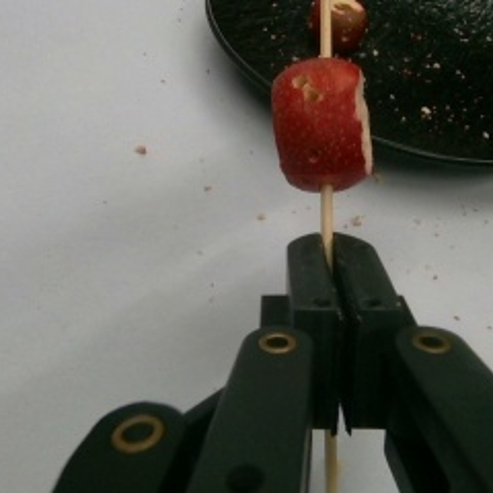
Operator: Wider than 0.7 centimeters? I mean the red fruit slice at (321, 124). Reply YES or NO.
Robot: YES
